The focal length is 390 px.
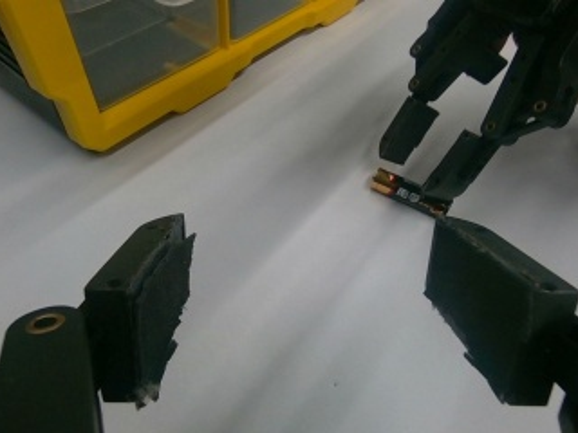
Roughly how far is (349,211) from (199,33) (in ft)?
0.55

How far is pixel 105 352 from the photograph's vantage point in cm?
6.7

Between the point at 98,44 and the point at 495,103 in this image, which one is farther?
the point at 98,44

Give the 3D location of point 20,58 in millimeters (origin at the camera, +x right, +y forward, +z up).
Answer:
(-136, 192, 80)

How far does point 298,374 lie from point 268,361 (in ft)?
0.05

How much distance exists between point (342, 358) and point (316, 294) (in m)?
0.04

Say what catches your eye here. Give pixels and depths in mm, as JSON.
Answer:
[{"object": "battery", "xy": [405, 192], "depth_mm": 247}]

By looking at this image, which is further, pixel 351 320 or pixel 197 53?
pixel 197 53

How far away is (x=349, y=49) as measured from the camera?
370mm

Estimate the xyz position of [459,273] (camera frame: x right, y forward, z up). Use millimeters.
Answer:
(40, 93, -13)

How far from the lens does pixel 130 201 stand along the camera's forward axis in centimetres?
23.9

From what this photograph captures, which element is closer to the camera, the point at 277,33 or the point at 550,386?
the point at 550,386

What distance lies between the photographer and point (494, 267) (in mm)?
81

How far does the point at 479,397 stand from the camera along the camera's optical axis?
0.609 feet

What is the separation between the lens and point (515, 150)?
0.981ft

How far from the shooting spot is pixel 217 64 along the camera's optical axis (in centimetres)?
29.3

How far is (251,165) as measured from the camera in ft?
0.87

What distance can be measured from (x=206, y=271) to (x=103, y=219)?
0.07 meters
